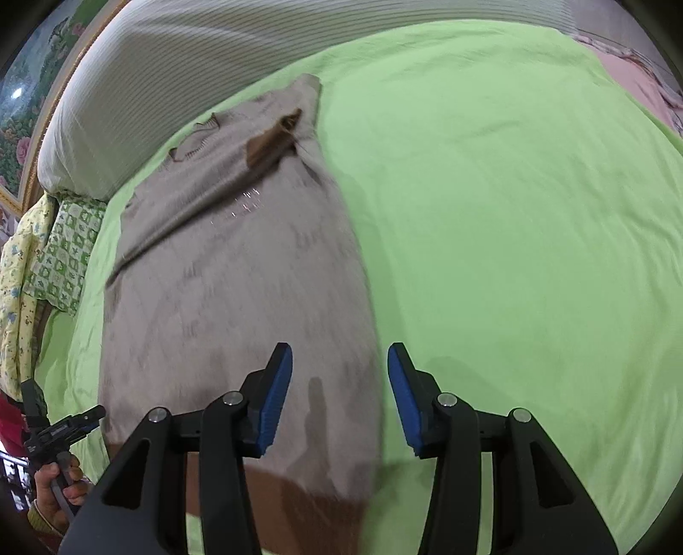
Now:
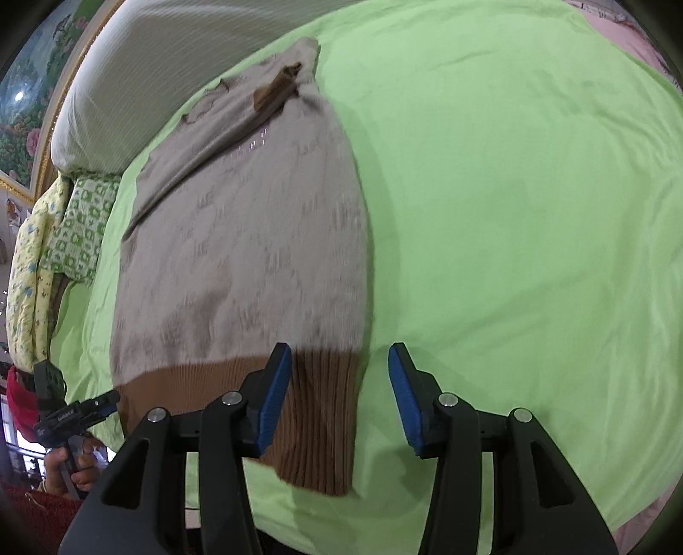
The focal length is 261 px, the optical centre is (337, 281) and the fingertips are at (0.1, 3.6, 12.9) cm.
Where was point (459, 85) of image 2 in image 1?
[484, 170]
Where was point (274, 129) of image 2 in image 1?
[268, 192]
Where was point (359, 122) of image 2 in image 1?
[369, 212]
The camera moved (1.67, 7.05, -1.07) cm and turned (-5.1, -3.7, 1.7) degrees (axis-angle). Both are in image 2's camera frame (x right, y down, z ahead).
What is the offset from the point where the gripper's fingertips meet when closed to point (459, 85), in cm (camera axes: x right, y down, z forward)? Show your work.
Same point in image 1: (484, 170)
Lens distortion: too large to triangulate
Depth by eye ≈ 16.9 cm
Right of the camera ≈ 11.3 cm
Down from the camera ≈ -18.1 cm
Offset = (right, down, depth) - fingertips = (11.3, -18.1, 16.9) - (0.1, 3.6, 12.9) = (11.2, -21.7, 4.0) cm
Between the fingers? no
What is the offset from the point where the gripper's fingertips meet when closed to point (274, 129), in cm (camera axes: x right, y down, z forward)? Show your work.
Same point in image 1: (268, 192)
Lens distortion: too large to triangulate
Depth by eye ≈ 26.3 cm
Right of the camera ≈ -7.5 cm
Down from the camera ≈ -17.9 cm
Offset = (right, down, depth) - fingertips = (-7.5, -17.9, 26.3) - (0.1, 3.6, 12.9) = (-7.6, -21.5, 13.4) cm
Between the fingers? no
